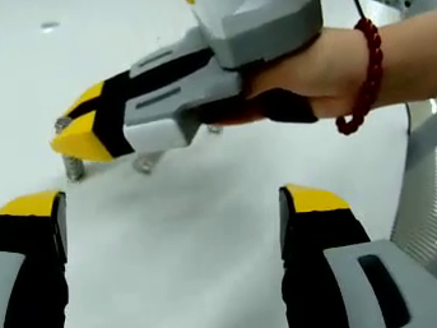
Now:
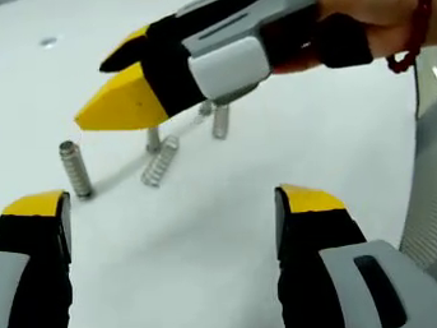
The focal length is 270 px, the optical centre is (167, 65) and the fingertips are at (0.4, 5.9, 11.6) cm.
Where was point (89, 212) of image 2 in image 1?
[80, 194]
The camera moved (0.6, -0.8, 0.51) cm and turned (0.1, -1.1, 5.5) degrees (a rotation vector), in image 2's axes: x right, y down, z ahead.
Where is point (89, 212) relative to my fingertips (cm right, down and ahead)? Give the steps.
Match in image 1: (80, 194)
Lens distortion: too large to triangulate
Estimated depth ≈ 18.5 cm
Right of the camera ≈ -6.1 cm
Down from the camera ≈ 11.6 cm
Offset = (right, down, depth) - fingertips = (-6.1, 11.6, 18.5) - (0.4, 5.9, 11.6) = (-6.5, 5.7, 6.9) cm
If I closed now, would that point be between the fingertips? no
